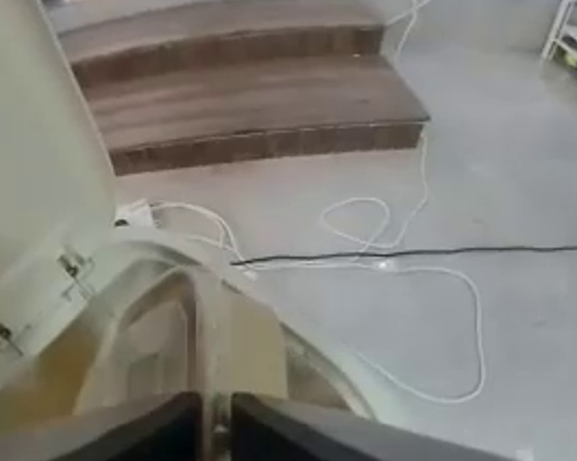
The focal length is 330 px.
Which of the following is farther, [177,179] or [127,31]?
[127,31]

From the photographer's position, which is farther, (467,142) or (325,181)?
(467,142)

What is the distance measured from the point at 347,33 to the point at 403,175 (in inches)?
18.96

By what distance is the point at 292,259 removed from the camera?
69.1 cm

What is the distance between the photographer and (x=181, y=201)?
2.523 feet

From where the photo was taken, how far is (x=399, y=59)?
3.952ft

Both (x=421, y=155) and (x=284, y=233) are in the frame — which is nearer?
(x=284, y=233)

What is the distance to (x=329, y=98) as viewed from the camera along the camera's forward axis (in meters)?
0.856

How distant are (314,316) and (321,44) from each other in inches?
32.10

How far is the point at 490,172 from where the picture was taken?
2.871 ft

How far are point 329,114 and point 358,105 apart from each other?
9.0 cm

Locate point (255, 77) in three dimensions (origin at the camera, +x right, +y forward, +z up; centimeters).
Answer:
(-8.4, 91.3, 45.0)

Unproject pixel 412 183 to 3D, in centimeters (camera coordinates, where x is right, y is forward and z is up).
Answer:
(31.6, 83.2, 11.7)

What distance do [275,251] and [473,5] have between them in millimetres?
1398

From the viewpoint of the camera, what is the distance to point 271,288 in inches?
25.62

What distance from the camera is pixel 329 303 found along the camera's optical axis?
2.101 ft

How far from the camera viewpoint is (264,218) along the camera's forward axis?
74.8 cm

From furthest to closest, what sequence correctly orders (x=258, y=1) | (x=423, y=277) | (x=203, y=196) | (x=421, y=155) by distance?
(x=258, y=1) → (x=421, y=155) → (x=203, y=196) → (x=423, y=277)

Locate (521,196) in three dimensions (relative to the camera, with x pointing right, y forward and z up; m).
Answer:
(0.630, 0.830, 0.090)

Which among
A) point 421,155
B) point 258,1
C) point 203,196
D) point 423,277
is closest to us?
point 423,277

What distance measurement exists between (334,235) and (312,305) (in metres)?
0.172

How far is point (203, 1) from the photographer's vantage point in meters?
1.057

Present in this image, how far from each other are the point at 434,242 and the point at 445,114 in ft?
1.705
